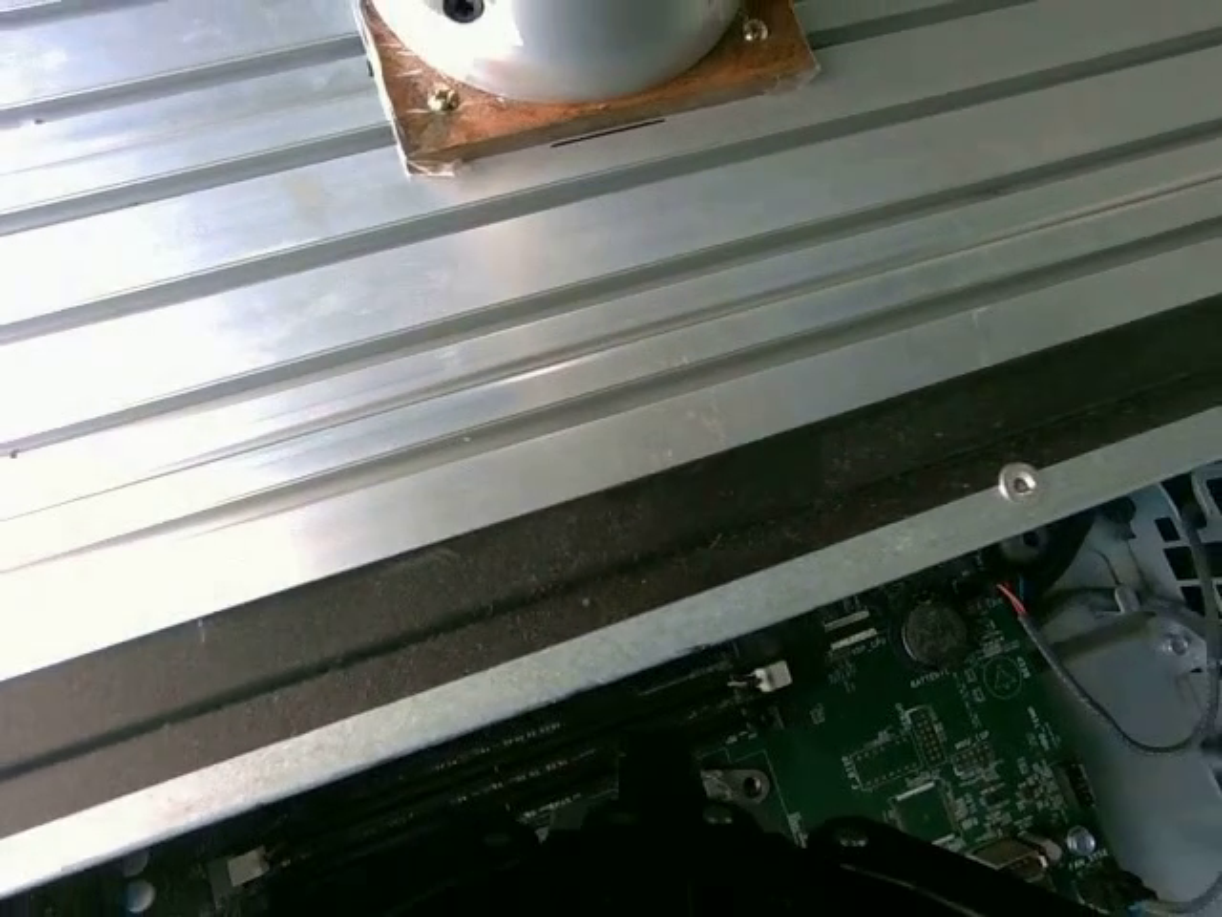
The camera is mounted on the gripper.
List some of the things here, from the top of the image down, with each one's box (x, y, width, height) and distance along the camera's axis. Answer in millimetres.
- silver screw: [743, 17, 26, 27], 284 mm
- silver screw: [428, 86, 32, 27], 266 mm
- silver screw: [999, 462, 44, 40], 82 mm
- green circuit board: [703, 588, 404, 304], 223 mm
- silver screw: [1065, 825, 33, 33], 220 mm
- silver screw: [834, 827, 35, 21], 103 mm

